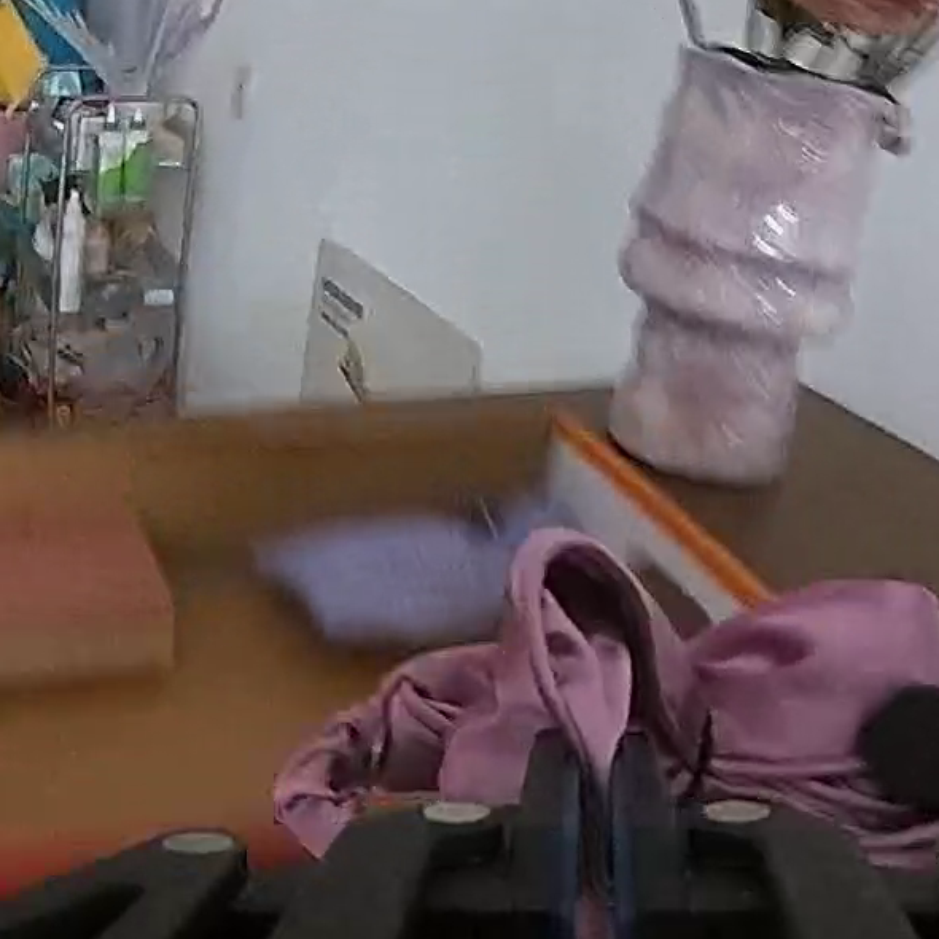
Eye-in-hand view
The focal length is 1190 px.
Edge to edge, how wide is the flower vase located at (750, 199), in cm? Leave out the unit. 12.9
Give the depth of the purple satin cloth located at (583, 645) relative to the camera. Use cm. Leave out the unit. 15.3
what length is the flower vase located at (750, 199)
Use cm. Leave out the unit. 23.6
The purple satin cloth located at (583, 645) from the flower vase located at (750, 199), distance, in cm? Leave out the unit. 50.0
